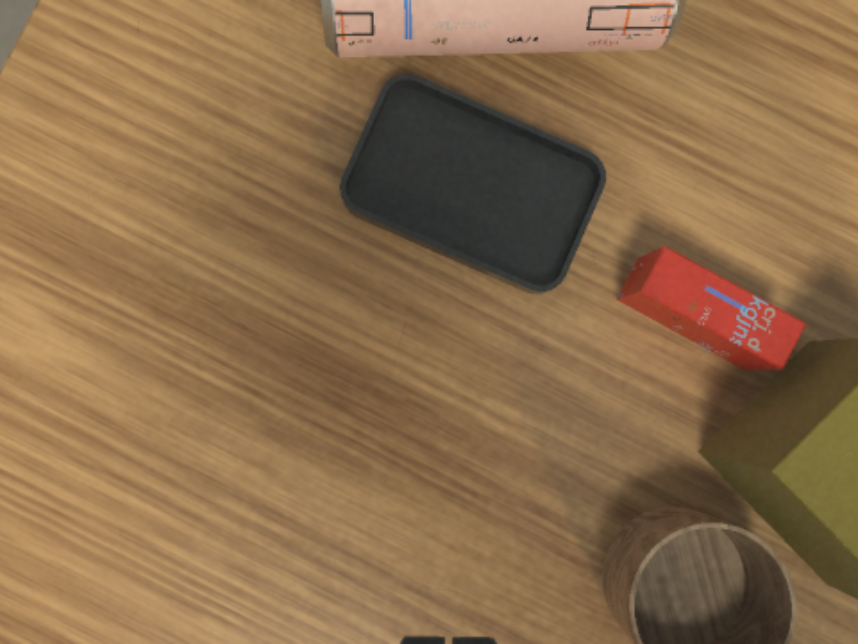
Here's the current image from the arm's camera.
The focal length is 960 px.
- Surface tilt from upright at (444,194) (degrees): 90
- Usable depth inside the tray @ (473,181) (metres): 0.011
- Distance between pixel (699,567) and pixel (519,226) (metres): 0.154
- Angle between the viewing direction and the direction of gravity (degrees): 4
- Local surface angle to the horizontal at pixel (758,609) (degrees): 89
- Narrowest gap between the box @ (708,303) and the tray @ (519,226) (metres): 0.024
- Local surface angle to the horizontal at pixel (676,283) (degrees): 0
